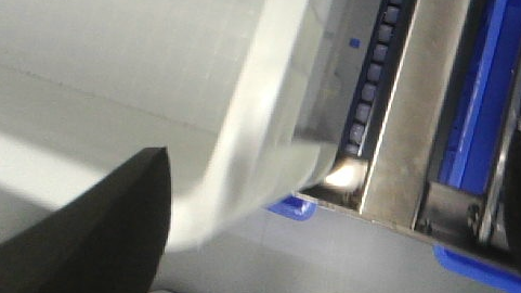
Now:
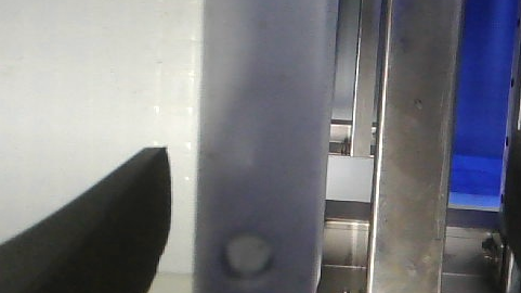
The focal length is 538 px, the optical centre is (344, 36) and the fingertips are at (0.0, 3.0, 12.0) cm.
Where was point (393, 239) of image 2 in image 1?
[393, 141]
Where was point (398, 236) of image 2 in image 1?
[398, 139]
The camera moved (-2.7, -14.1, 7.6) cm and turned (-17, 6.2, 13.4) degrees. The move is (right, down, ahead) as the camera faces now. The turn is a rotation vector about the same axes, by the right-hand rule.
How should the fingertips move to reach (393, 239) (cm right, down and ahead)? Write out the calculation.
Same point in image 1: (393, 141)
Lens distortion: small
With the camera's turn undone = (393, 141) rotated by (17, -6.2, -13.4) degrees = (339, -26)
Disparity in y = -26 - 239 = -265 px
Pixels from centre = -26 - 36 = -62 px
Depth = (focal length × move down - pixels from centre × move ahead) / disparity = (538 × (-14.1) - (-62) × 7.6) / (-265) = (-7585.8 - (-471.2)) / (-265) = -7114.6 / (-265) = 26.8 cm
Right of the camera = (x - centre x) × depth / focal length = (393 - 344) × 26.8 / 538 = 2.4 cm
Down from the camera = (y - centre y) × depth / focal length = (239 - 36) × 26.8 / 538 = 10.1 cm
From the fingertips = (right, down, depth) - fingertips = (2.4, 10.1, 26.8) - (0.0, 3.0, 12.0) = (2.4, 7.1, 14.8) cm
Between the fingers? no
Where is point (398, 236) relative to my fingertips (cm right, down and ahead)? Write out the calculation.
Same point in image 1: (398, 139)
Lens distortion: small
With the camera's turn undone = (398, 139) rotated by (17, -6.2, -13.4) degrees = (343, -29)
Disparity in y = -29 - 236 = -265 px
Pixels from centre = -29 - 36 = -65 px
Depth = (focal length × move down - pixels from centre × move ahead) / disparity = (538 × (-14.1) - (-65) × 7.6) / (-265) = (-7585.8 - (-494)) / (-265) = -7091.8 / (-265) = 26.8 cm
Right of the camera = (x - centre x) × depth / focal length = (398 - 344) × 26.8 / 538 = 2.7 cm
Down from the camera = (y - centre y) × depth / focal length = (236 - 36) × 26.8 / 538 = 10.0 cm
From the fingertips = (right, down, depth) - fingertips = (2.7, 10.0, 26.8) - (0.0, 3.0, 12.0) = (2.7, 7.0, 14.8) cm
Between the fingers? no
